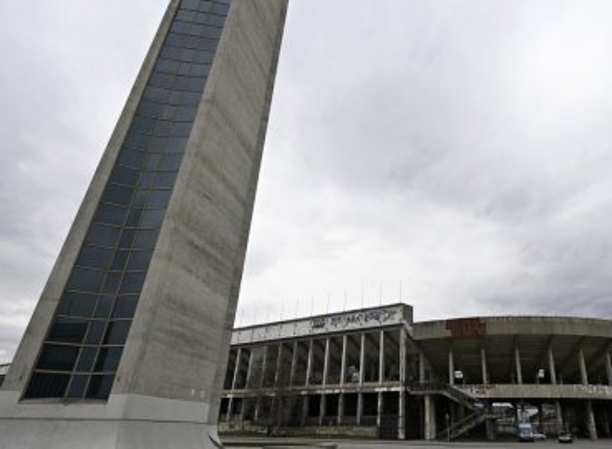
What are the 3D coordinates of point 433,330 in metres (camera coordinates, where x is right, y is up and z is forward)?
(16.91, -13.68, 63.50)

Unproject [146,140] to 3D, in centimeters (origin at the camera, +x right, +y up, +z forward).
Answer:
(-853, 474, 2751)

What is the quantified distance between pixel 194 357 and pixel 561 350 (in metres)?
57.8

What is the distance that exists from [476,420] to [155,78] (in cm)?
5102

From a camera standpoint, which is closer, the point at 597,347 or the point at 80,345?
the point at 80,345

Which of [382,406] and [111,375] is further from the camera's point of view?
[382,406]

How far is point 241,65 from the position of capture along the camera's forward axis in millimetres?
31536

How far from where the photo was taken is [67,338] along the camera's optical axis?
23.1 meters

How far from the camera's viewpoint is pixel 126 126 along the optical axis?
27.7m

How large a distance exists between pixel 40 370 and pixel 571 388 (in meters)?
59.3

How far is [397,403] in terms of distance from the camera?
219 ft

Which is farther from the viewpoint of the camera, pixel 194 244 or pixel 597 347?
pixel 597 347

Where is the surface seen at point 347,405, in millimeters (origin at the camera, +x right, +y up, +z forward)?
(6537, -26249, 74260)

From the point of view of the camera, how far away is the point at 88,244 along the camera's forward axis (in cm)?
2481

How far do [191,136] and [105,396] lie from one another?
1289cm

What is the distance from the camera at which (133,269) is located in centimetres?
2429

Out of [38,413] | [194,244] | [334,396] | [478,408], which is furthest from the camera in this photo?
[334,396]

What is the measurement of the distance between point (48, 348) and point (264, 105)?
20.7 metres

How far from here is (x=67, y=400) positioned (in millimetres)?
21788

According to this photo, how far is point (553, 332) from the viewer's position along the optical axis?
59.2m

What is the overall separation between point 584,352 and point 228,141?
6084 cm

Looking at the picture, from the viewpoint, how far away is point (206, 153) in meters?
27.1

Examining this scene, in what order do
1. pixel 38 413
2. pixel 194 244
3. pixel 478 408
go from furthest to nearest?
pixel 478 408, pixel 194 244, pixel 38 413
